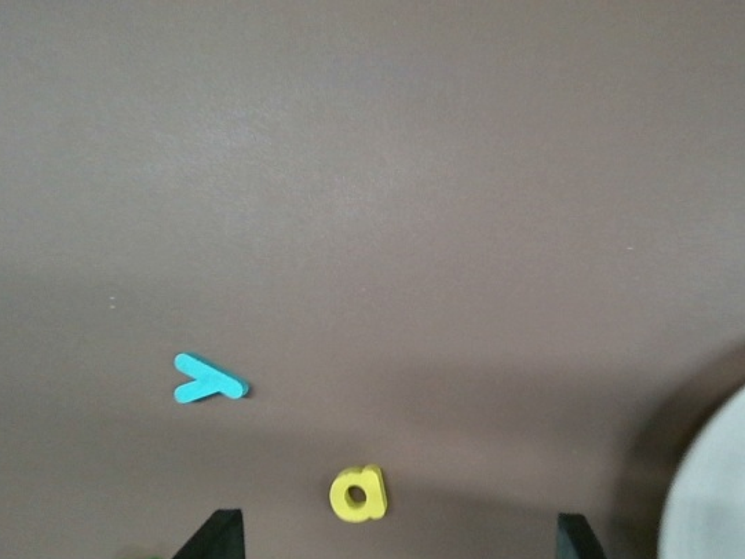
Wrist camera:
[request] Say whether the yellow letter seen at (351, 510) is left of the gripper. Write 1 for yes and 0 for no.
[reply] 1
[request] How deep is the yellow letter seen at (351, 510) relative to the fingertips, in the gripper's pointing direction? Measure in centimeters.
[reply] 8.6
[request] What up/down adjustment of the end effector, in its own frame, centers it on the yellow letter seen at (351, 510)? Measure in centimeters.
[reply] down by 3.5
